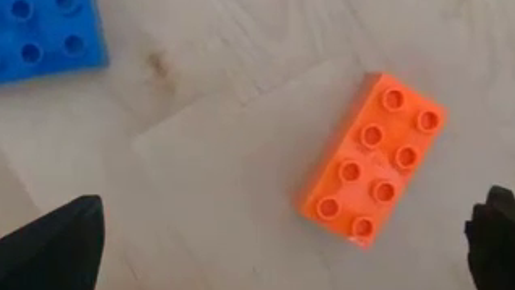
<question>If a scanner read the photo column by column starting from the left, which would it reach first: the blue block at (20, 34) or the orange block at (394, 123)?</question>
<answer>the blue block</answer>
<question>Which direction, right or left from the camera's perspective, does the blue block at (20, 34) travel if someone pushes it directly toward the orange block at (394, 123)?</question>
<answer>right</answer>
